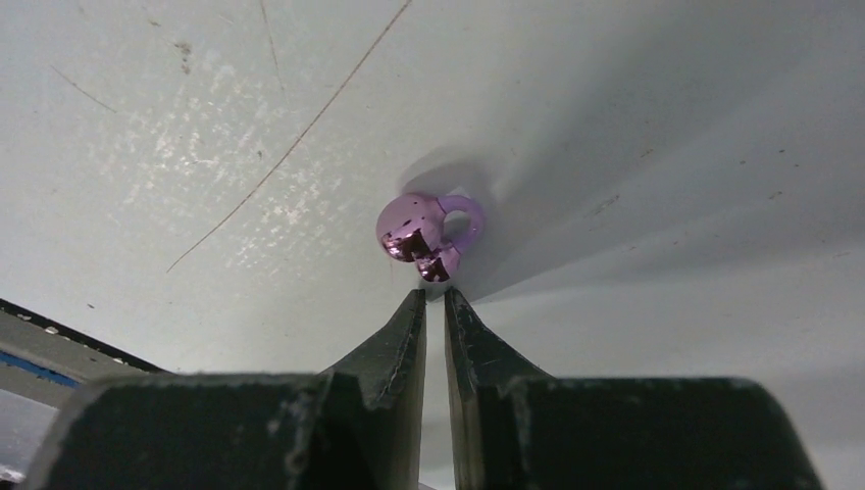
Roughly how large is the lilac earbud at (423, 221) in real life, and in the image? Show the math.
True size ≈ 2.5 cm
Endpoints: (392, 201), (465, 250)
Size in the image = sqrt((465 - 392)^2 + (250 - 201)^2) = 88 px
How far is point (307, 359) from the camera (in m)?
0.202
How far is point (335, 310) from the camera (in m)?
0.168
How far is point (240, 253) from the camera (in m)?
0.150
